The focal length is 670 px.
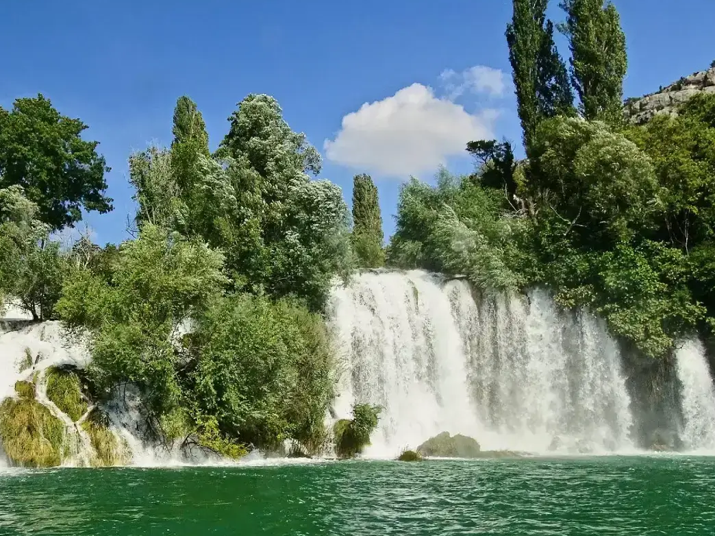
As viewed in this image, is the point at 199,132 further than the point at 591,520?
Yes

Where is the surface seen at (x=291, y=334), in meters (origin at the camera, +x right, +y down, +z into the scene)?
(-2.69, 2.69, 27.44)

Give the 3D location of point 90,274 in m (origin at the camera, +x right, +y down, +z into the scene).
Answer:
(-11.19, 0.27, 28.29)

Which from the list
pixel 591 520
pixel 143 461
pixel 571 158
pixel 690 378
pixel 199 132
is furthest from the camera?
pixel 199 132

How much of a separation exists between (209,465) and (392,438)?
31.1 feet

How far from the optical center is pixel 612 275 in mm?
34014

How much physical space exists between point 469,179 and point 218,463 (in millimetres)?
32160

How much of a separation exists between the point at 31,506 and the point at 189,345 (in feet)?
42.1

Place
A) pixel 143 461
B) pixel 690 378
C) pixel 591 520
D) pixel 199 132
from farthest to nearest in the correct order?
pixel 199 132 → pixel 690 378 → pixel 143 461 → pixel 591 520

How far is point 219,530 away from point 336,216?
22.8m

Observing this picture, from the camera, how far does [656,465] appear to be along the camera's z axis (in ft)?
75.7

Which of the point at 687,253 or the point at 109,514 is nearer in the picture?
the point at 109,514

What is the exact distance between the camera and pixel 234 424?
2475 cm

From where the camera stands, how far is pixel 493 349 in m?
34.1

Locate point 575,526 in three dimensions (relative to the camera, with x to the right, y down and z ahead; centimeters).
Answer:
(401, 474, 1241)

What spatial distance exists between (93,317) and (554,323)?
72.3ft

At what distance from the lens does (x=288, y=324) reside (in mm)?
28171

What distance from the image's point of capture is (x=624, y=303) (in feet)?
110

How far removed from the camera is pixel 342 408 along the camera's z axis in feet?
99.6

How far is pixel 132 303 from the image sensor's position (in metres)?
25.5

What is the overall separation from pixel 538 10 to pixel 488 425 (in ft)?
108

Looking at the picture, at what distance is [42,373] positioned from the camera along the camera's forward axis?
24.1 metres

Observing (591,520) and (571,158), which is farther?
(571,158)
